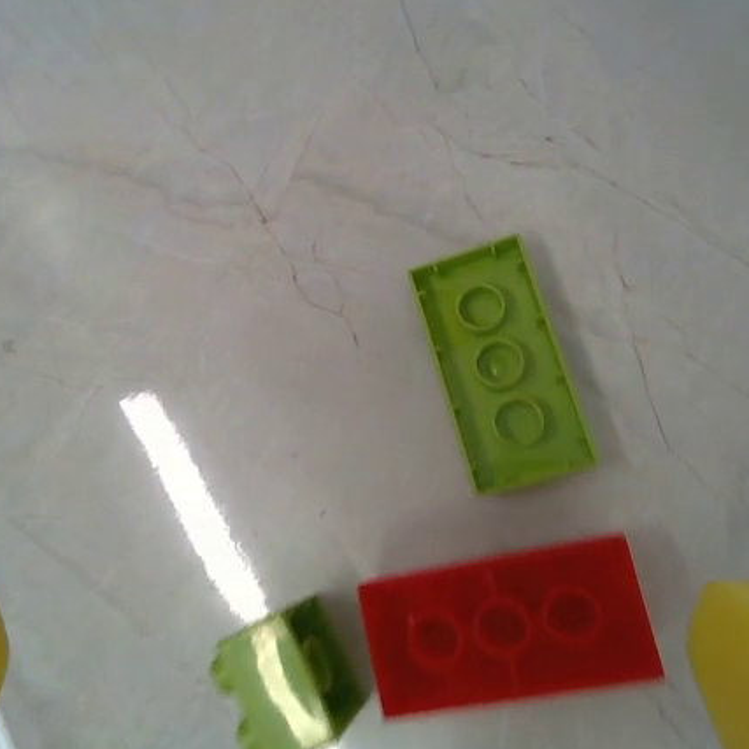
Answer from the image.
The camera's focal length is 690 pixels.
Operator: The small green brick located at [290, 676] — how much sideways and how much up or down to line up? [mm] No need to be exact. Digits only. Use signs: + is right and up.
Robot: (-12, -63)
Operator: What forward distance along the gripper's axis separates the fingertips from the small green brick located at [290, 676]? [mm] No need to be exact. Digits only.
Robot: 43
